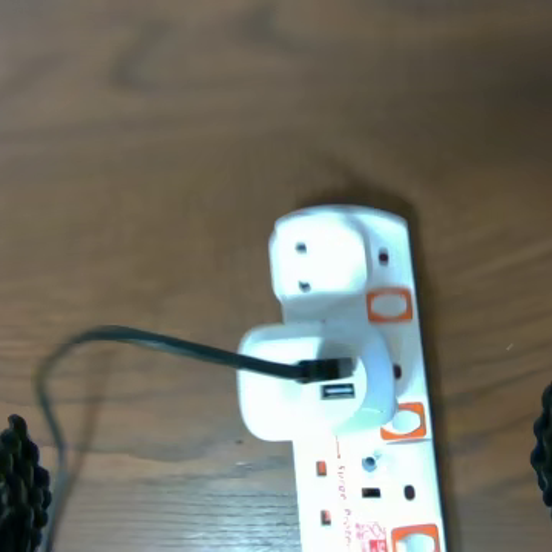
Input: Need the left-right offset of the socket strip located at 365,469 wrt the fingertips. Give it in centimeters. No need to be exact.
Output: Around 4 cm right.
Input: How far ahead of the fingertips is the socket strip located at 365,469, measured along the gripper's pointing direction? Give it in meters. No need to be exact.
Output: Roughly 0.10 m.
